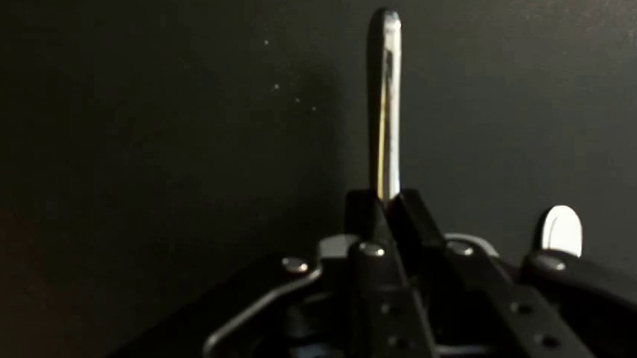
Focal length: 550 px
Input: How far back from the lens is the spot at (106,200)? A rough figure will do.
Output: 0.17 metres.
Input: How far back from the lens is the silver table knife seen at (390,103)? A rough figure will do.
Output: 0.17 metres.
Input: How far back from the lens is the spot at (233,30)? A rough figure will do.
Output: 0.19 metres.
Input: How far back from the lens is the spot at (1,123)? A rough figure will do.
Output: 0.16 metres.
